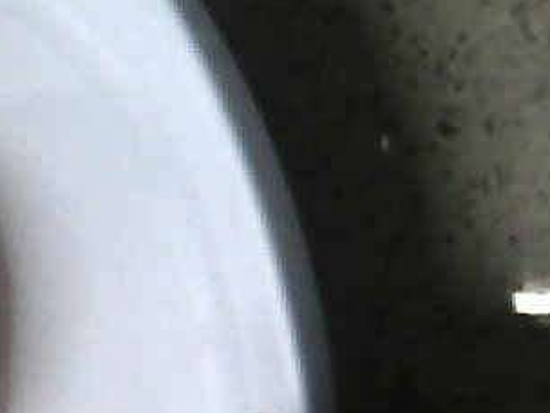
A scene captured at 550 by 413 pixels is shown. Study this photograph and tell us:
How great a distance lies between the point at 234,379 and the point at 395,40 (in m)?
0.06

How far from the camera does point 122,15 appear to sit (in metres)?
0.14

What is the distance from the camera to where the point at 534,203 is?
0.12 meters

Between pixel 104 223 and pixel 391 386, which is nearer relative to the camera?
pixel 391 386

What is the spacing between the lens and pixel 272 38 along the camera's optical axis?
0.14m

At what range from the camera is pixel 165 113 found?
0.448 ft

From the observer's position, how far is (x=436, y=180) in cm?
12.5

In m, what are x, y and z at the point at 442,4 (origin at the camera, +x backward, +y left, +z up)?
(-0.123, -0.023, 0.028)

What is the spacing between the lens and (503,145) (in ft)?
0.39

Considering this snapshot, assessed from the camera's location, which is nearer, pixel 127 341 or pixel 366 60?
pixel 366 60

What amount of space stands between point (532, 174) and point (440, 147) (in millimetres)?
14

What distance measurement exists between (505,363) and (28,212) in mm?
89

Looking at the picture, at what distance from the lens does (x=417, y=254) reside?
0.419 ft

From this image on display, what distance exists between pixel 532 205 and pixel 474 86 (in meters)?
0.02

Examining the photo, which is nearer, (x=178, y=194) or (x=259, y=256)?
(x=259, y=256)

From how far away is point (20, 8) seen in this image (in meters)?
0.15

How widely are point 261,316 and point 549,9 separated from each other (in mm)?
58

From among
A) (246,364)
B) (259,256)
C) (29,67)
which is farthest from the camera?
(29,67)

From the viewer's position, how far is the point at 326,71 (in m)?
0.13

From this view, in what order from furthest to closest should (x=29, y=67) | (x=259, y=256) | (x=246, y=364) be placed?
(x=29, y=67) > (x=246, y=364) > (x=259, y=256)

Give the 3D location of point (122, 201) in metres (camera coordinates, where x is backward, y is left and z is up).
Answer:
(-0.148, 0.025, 0.001)

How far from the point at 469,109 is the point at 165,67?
0.04 metres

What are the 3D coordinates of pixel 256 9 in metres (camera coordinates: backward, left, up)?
(-0.141, 0.003, 0.031)
